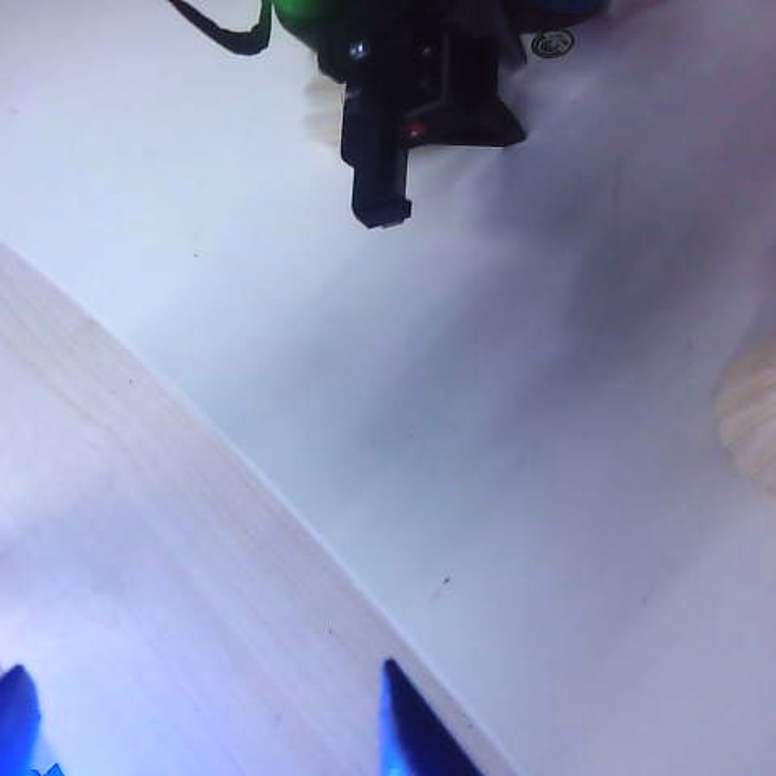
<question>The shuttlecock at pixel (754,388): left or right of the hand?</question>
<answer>Right.</answer>
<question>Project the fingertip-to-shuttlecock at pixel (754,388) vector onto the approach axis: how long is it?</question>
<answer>0.151 meters.</answer>
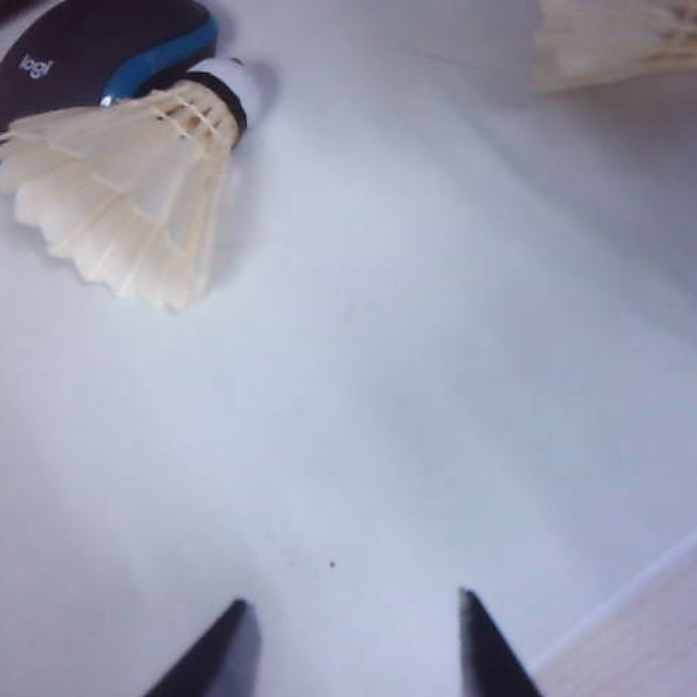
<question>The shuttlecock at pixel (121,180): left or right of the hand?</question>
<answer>Left.</answer>
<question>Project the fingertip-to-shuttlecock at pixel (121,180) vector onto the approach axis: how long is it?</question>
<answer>0.112 meters.</answer>
